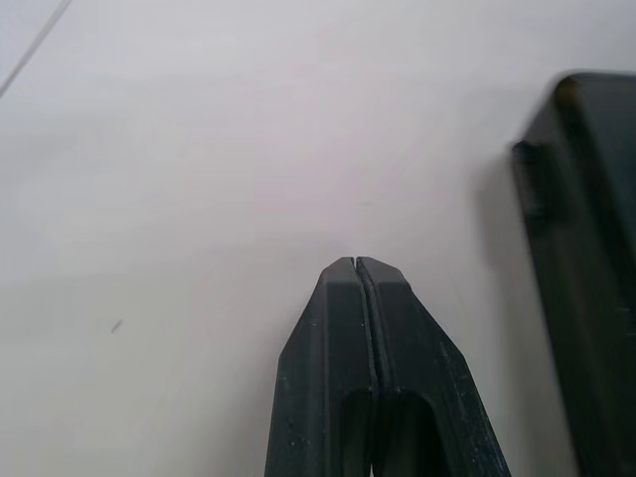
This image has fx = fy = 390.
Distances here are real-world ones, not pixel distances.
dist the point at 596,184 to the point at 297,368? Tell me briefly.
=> Somewhere around 7.7cm.
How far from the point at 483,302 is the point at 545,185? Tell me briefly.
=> Approximately 3.6cm.
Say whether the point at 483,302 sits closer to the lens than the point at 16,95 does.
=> yes
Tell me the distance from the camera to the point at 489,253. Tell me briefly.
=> 10.9cm, roughly.
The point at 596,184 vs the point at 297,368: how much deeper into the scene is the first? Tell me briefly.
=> Just about 2.5cm.
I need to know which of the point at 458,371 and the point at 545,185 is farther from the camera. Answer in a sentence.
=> The more distant is the point at 545,185.
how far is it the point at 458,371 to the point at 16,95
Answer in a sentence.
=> It's about 17.9cm.
